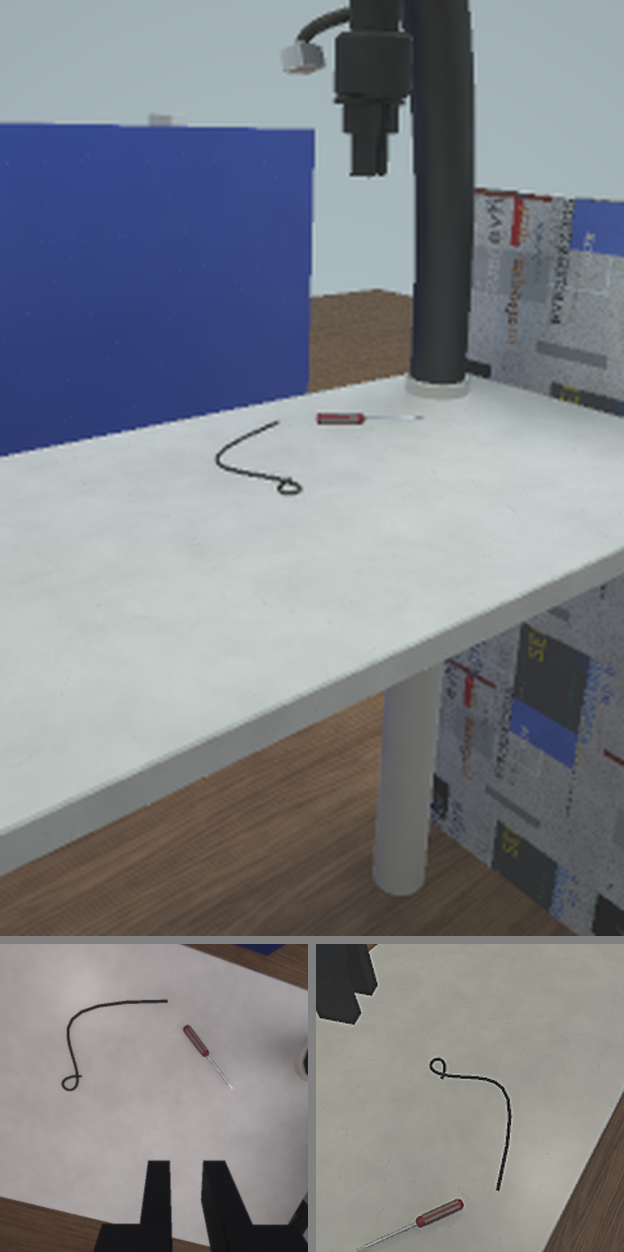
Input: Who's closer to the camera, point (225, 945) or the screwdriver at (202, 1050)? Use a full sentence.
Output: Measured from the camera, the closer of point (225, 945) and the screwdriver at (202, 1050) is the screwdriver at (202, 1050).
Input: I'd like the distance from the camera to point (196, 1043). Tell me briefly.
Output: Point (196, 1043) sits 37.4 centimeters from the camera.
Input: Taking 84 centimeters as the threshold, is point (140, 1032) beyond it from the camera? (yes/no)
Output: No
